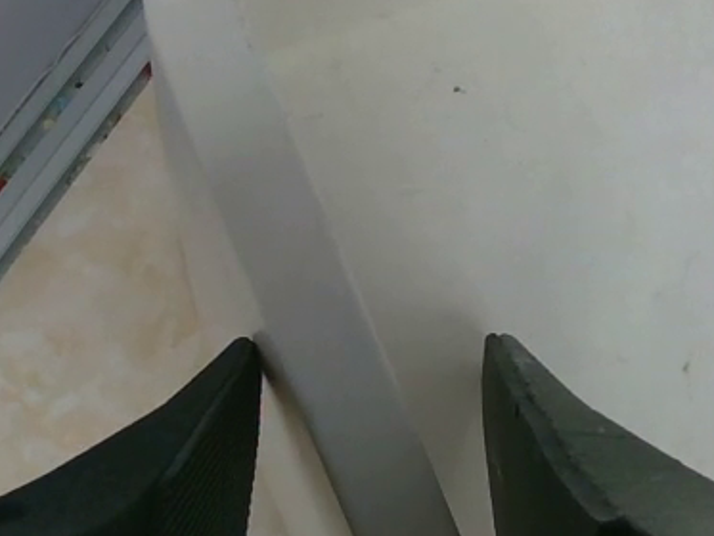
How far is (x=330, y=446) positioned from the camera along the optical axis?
0.120m

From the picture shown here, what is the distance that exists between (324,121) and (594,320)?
64 millimetres

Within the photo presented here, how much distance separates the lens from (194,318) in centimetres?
38.4

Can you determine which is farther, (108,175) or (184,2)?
(108,175)

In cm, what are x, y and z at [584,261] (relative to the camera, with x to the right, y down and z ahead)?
(4.4, -0.1, 16.0)

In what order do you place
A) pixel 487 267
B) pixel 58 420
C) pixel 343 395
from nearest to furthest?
pixel 343 395, pixel 487 267, pixel 58 420

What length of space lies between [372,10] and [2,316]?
27.8 cm

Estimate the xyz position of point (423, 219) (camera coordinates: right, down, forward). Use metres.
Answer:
(0.013, -0.009, 0.157)

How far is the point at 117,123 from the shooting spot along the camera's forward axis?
401 mm

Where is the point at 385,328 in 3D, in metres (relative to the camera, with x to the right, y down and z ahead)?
(0.005, 0.011, 0.152)

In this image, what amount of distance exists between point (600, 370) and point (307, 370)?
6.4 centimetres

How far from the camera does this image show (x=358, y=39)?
0.161 m

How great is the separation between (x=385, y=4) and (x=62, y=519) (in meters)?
0.119

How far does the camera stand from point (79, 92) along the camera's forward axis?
0.443 m

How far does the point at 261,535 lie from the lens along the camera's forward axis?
14.45 inches

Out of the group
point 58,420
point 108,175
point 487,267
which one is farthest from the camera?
point 108,175

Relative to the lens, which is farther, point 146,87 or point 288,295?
point 146,87

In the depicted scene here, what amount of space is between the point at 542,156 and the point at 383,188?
3.3cm

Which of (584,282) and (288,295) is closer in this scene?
(288,295)

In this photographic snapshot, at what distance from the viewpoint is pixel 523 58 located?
0.165 meters

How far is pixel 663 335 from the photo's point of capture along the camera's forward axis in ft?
0.523

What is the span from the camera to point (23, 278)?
0.378 meters
